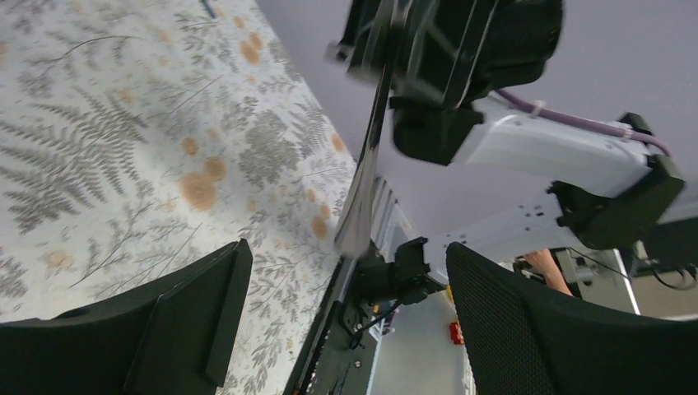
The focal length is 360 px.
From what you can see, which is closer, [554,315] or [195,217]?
[554,315]

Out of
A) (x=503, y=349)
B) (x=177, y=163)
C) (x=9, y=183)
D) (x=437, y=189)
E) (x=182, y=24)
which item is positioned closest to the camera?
(x=503, y=349)

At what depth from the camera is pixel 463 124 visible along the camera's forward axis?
0.957 ft

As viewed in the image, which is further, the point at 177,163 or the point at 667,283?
the point at 667,283

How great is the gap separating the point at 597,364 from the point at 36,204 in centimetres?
35.9

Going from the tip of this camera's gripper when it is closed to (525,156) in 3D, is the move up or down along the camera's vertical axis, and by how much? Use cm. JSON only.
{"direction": "up", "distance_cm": 6.0}

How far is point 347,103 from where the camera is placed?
762 millimetres

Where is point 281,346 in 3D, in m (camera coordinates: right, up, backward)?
(-0.085, -0.179, -0.435)

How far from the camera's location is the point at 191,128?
423 millimetres

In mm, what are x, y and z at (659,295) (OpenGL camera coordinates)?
(794, -243, -899)

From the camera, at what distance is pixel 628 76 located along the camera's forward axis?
2.006 ft

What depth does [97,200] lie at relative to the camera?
0.310m

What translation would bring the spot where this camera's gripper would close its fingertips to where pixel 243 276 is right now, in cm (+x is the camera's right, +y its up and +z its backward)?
(-4.0, -1.1, 1.0)

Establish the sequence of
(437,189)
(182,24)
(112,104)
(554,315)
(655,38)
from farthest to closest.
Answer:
(437,189), (655,38), (182,24), (112,104), (554,315)

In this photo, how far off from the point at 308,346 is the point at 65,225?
312 millimetres

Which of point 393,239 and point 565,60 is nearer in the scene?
point 565,60

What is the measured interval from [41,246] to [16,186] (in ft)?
0.162

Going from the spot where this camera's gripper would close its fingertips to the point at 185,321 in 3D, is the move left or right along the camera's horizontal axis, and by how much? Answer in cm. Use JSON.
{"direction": "left", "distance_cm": 4.1}

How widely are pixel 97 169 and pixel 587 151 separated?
0.447 m

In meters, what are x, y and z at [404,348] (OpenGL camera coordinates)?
(0.103, -0.282, -0.675)

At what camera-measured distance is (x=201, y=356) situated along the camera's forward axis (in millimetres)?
101

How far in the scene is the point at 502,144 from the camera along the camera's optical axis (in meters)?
0.313

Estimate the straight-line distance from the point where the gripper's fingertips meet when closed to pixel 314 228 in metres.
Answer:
0.423

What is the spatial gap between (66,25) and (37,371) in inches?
16.13

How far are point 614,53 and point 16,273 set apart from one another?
83.0 cm

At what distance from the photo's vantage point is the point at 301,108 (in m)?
0.650

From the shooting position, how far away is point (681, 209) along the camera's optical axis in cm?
76.4
